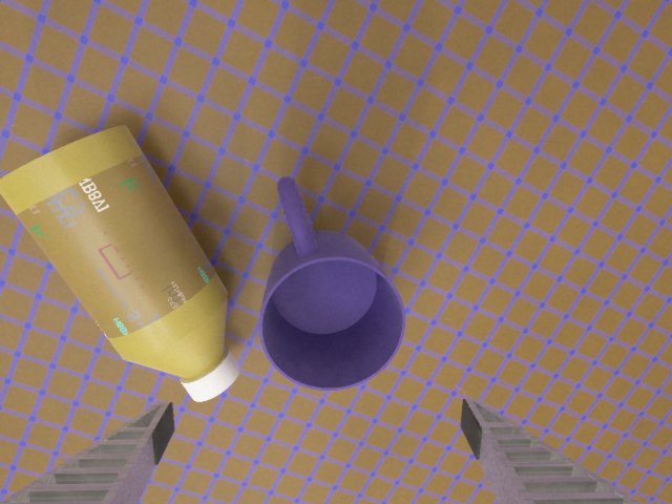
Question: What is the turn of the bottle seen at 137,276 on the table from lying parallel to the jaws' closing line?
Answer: 64°

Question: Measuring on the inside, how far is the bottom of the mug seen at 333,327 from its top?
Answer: 0.054 metres

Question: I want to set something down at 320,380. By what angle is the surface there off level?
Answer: 89°

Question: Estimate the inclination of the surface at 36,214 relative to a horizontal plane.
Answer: 23°

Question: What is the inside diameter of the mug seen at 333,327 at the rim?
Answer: 0.069 metres

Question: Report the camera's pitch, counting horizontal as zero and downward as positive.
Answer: 72°

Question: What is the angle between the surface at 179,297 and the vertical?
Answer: 53°

